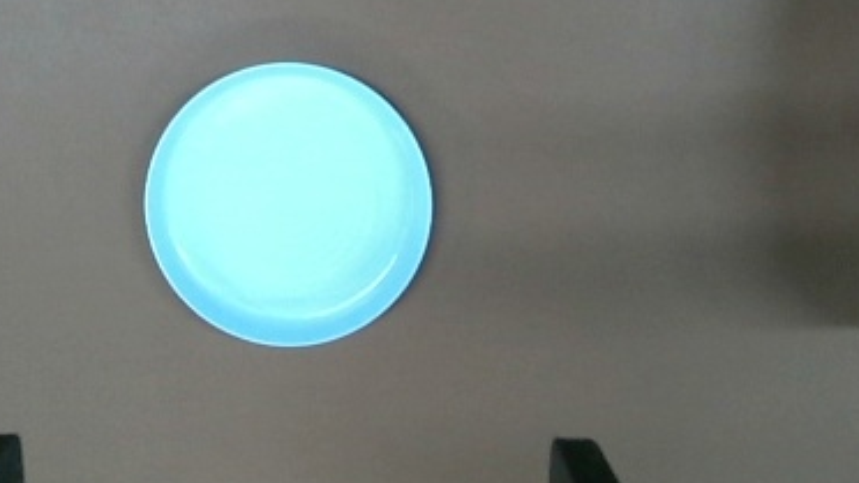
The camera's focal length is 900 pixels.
need width of the light blue plate at (285,186)
Roughly is fine.

18 centimeters

Give me the depth of the light blue plate at (285,186). Roughly is fine.

59 centimeters

